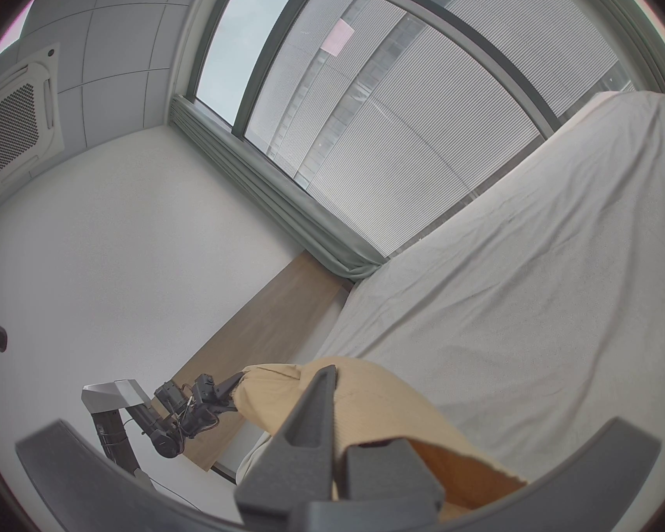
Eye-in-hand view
Q: What's the as-the-crow-flies distance from the spot at (233, 203) to the spot at (271, 332)? Measure in m.
A: 1.03 m
Q: The spot at (183, 126) or the spot at (271, 332): which one is nearer the camera?
A: the spot at (271, 332)
Q: depth of the spot at (318, 302)
Measure in m.
A: 1.35 m
